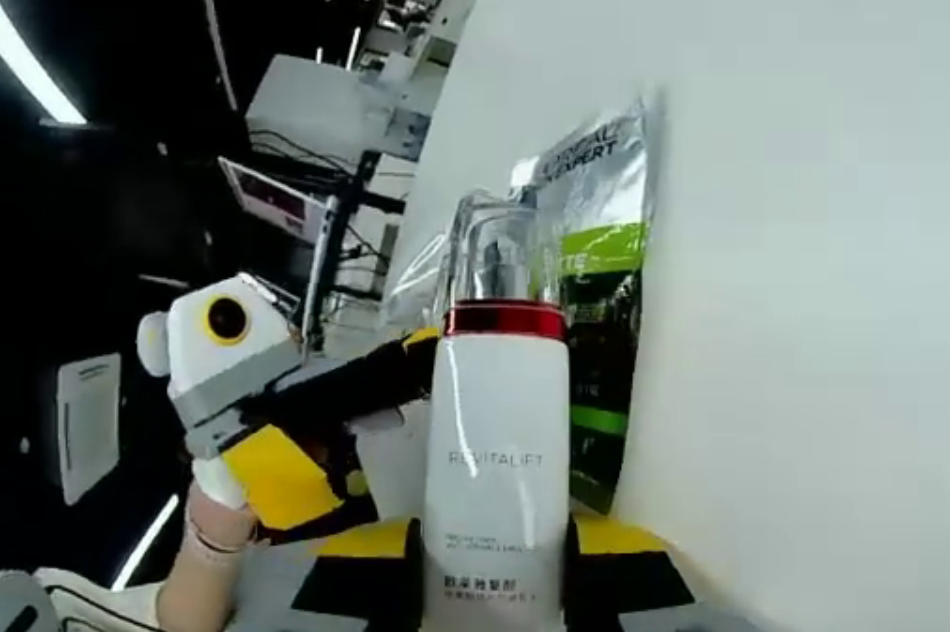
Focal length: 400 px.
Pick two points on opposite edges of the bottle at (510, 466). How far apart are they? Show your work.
Physical size ≈ 3.5 cm
Endpoints: (427, 465), (568, 467)
Size in the image = sqrt((568 - 427)^2 + (467 - 465)^2) = 141 px
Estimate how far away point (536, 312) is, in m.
0.10
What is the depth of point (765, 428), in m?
0.08
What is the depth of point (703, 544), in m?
0.09
